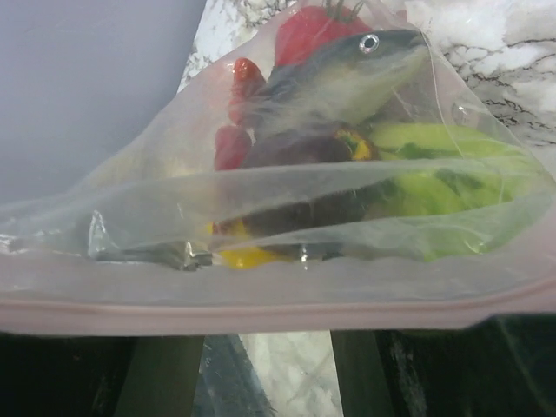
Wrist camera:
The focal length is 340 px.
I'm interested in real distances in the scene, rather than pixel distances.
Operator: How long would a straight line from point column 359, row 382 to point column 164, row 401 be?
Robot: Approximately 5.0 cm
Operator: Compare point column 164, row 401 with point column 176, row 56: which one is closer to the camera?
Robot: Point column 164, row 401
Operator: depth of point column 123, row 121
Robot: Approximately 72.2 cm
